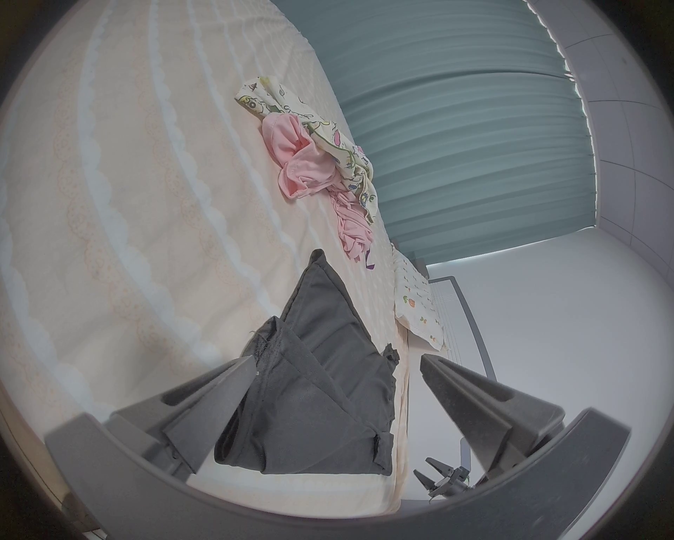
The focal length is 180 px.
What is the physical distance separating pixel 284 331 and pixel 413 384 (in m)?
0.881

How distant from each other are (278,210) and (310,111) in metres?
0.222

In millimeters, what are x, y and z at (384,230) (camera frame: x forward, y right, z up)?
(1212, 333, 273)

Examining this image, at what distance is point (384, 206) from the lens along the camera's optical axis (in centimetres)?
154.0

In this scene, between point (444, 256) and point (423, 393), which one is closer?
point (423, 393)

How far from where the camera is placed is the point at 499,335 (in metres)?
0.759

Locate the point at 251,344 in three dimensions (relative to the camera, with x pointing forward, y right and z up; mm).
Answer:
(145, -74, -65)

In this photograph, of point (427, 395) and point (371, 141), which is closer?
point (427, 395)

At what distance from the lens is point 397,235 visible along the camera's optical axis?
5.461 feet

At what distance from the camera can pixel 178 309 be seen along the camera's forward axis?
99 mm

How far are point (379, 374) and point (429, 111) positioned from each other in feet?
5.578

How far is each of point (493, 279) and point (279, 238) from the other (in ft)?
5.161

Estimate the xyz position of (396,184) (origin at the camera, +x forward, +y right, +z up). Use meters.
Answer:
(1.406, 0.506, 0.718)

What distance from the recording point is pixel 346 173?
1.033ft

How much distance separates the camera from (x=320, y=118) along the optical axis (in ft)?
0.900

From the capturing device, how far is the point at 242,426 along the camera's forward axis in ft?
0.336

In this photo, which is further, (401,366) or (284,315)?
(401,366)

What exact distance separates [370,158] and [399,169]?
26.1 cm

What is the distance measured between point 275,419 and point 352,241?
1.141ft

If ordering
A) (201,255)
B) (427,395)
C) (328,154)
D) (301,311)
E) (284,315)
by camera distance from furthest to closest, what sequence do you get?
1. (427,395)
2. (328,154)
3. (301,311)
4. (284,315)
5. (201,255)

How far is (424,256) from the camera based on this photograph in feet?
5.574

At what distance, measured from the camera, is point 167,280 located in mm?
95

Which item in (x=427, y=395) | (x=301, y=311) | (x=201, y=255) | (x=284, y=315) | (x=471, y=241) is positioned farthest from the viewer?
(x=471, y=241)
